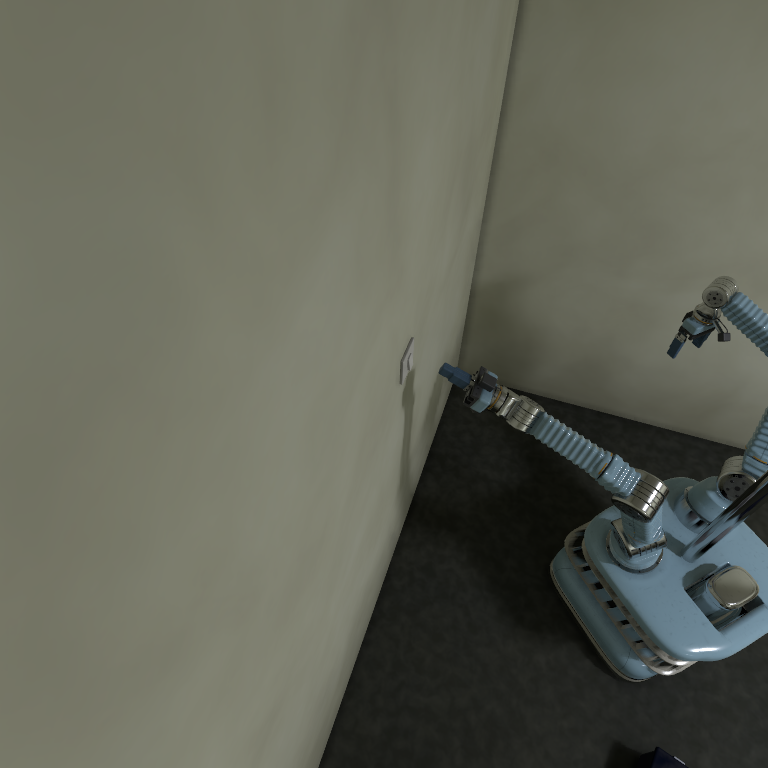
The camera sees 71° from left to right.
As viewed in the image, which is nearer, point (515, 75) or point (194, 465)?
point (194, 465)

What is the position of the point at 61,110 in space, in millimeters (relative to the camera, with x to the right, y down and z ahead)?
(-157, -133, 261)

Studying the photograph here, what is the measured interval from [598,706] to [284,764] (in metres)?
1.186

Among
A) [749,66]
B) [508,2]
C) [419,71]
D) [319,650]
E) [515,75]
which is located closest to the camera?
[419,71]

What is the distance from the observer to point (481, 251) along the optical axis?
219.6 cm

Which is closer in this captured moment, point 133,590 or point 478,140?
point 133,590

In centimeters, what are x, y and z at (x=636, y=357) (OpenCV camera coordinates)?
(109.5, -11.5, 232.9)

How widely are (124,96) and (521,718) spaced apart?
209.2 centimetres

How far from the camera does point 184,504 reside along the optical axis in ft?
1.557

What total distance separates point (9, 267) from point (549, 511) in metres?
2.315

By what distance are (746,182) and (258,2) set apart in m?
1.818

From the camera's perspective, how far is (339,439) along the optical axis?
36.14 inches

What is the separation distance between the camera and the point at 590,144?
1.753 metres

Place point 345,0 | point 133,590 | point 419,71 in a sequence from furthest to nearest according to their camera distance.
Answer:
1. point 419,71
2. point 345,0
3. point 133,590

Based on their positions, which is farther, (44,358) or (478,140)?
(478,140)

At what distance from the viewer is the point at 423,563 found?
215.9cm

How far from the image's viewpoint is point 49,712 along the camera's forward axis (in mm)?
372

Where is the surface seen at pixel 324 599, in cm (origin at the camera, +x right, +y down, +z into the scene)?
(-12.7, 45.9, 114.4)

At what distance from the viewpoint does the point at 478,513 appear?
2.299 meters

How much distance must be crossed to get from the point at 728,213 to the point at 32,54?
2042mm

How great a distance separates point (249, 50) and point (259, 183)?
0.097 metres

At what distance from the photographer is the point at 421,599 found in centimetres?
207.0

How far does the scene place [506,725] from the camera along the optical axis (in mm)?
1809
